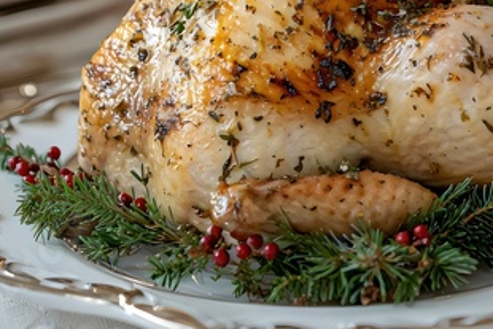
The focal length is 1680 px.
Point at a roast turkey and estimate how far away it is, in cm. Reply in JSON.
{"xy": [347, 86], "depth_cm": 88.8}
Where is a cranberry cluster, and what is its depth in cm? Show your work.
Position in the image: (239, 248)
Endpoints: (201, 243), (279, 250)
Apparent size = √((279 - 201)² + (250 - 243)²) = 78 px
Actual size ≈ 3.9 cm
Depth = focal length × actual size / apparent size = 1680 × 3.9 / 78 = 84.0 cm
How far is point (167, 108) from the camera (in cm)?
89.1
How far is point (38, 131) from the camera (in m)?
1.046
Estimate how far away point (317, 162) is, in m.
0.881
